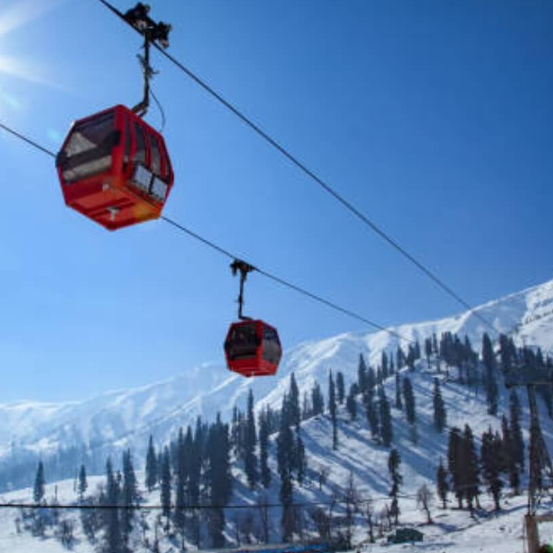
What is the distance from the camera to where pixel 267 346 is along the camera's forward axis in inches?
668

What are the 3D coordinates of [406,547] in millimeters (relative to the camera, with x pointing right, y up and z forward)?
(14760, -30782, 67659)

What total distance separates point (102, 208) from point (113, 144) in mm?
1206

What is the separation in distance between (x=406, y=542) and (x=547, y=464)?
1603 inches

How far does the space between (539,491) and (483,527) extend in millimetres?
32942

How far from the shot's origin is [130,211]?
998cm

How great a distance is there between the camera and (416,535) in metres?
74.7

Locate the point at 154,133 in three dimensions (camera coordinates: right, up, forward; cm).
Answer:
(-204, 238, 1000)

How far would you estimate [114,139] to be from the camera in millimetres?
9301

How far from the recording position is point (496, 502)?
7997cm

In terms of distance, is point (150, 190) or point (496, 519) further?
point (496, 519)

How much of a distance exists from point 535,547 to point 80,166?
38383 millimetres

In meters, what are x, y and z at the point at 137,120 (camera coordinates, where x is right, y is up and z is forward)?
(-2.25, 2.52, 9.69)

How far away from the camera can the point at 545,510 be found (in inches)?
2813

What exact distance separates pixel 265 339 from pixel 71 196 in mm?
8339

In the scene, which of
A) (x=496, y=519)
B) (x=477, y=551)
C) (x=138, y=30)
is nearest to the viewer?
(x=138, y=30)

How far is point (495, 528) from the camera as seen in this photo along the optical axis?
64.9 m

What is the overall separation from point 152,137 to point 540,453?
39179 mm

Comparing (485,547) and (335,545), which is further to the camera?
(335,545)

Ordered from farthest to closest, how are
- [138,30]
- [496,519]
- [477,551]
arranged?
[496,519] > [477,551] > [138,30]

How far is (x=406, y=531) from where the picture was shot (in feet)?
248

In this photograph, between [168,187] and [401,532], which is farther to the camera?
[401,532]

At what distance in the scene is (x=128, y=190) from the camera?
9359 mm
